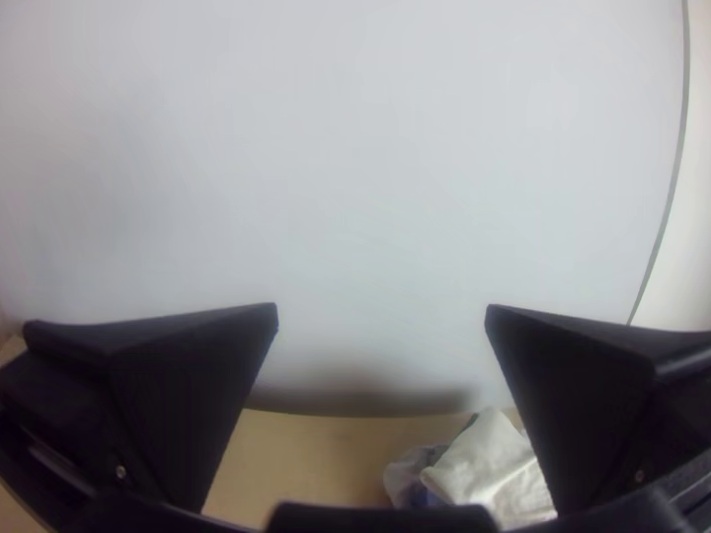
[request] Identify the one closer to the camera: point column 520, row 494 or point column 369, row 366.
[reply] point column 520, row 494
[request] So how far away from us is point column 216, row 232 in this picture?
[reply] 49.2 centimeters
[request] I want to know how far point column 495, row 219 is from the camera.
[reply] 47.1 centimeters
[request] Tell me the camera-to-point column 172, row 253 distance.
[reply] 51.2 centimeters
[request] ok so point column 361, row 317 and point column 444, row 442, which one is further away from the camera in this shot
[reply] point column 361, row 317
